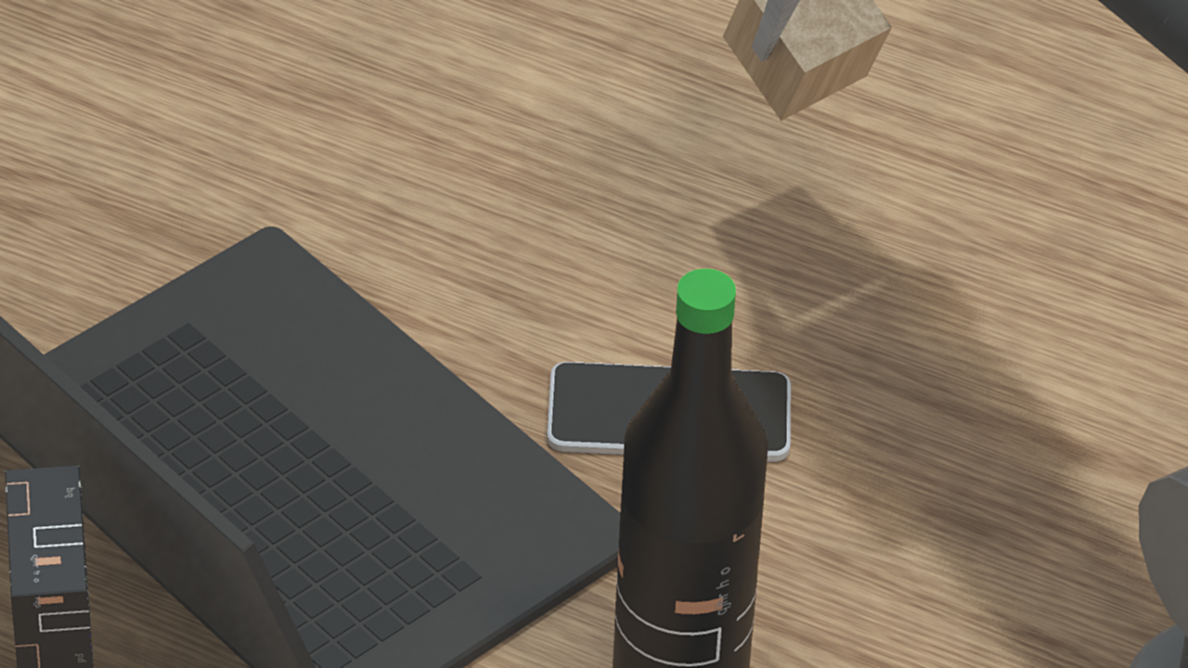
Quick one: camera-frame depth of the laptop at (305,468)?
2.64 m
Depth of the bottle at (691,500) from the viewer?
2.40 m
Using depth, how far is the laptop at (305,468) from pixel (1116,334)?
0.50 m
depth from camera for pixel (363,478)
2.64 m
